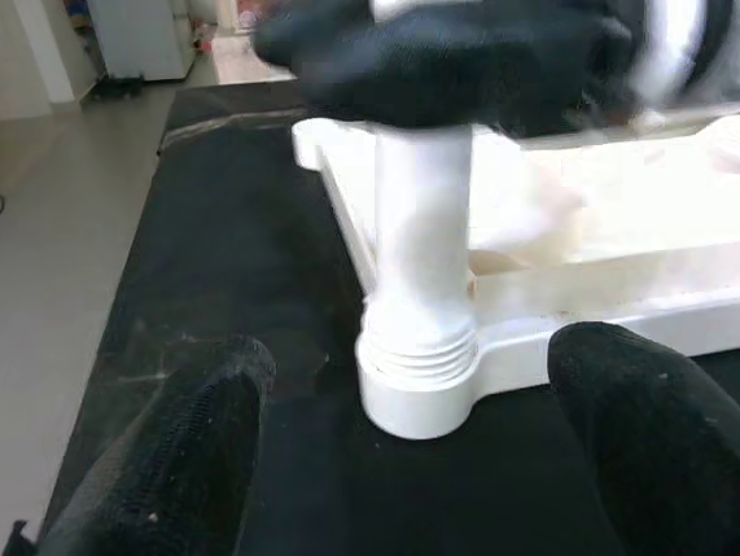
**If I'm looking through this camera, how far away is the threaded corner socket at x=415, y=381? A rough figure will do.**
I'd estimate 0.23m.

**How far away from the viewer does pixel x=279, y=511 sit? A rough figure will do.**
0.21m from the camera.

**Which is closer to where the photo was taken from, pixel x=289, y=489 or pixel x=267, y=195?**
That's pixel x=289, y=489.

**please estimate depth for pixel x=495, y=541
A rough figure will do.**
0.20m or so.

**Say the depth of pixel x=88, y=440. A rough figure will do.**
It's about 0.25m away.

**Looking at this photo, is pixel x=669, y=382 or pixel x=385, y=512 farther from where the picture was taken?**
I'd go with pixel x=385, y=512.

**Estimate the true distance between the threaded corner socket at x=415, y=381 and pixel x=279, y=511. A rough figure will do.**
About 0.08m.

**Report the point-to-point distance between pixel x=267, y=195 and pixel x=385, y=512. A rough figure will do.**
Somewhere around 0.32m.

